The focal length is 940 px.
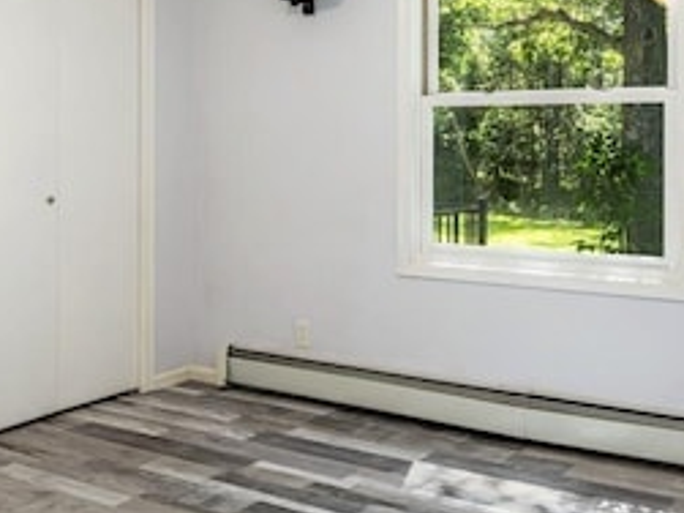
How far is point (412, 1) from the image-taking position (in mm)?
4129

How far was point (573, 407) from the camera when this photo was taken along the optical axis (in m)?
3.77

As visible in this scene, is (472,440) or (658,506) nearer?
(658,506)

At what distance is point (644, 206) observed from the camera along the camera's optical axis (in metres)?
3.69

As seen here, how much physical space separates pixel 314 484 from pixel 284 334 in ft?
4.16

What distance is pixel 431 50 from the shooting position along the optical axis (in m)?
4.18

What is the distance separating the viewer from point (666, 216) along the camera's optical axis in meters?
3.61

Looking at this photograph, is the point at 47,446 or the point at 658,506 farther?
the point at 47,446

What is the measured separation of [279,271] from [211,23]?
131 centimetres

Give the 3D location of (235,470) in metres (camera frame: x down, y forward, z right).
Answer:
(0.80, 3.64, -0.40)

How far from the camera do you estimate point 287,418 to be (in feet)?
14.1

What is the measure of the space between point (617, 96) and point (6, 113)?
255 cm

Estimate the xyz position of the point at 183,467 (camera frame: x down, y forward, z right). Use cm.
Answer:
(80, 368, -60)

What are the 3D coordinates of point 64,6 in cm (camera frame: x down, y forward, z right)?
(-113, 423, -125)

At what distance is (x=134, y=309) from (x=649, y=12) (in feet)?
9.09

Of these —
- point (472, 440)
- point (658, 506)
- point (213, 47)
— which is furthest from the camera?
point (213, 47)

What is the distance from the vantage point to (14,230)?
4.13 meters

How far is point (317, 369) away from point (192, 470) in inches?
38.2

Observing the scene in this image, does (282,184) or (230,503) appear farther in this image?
(282,184)

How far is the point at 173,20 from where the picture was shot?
15.5ft

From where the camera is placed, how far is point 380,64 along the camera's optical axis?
13.9ft

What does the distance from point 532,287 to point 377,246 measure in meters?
0.77

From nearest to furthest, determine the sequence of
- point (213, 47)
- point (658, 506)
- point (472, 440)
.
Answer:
point (658, 506)
point (472, 440)
point (213, 47)
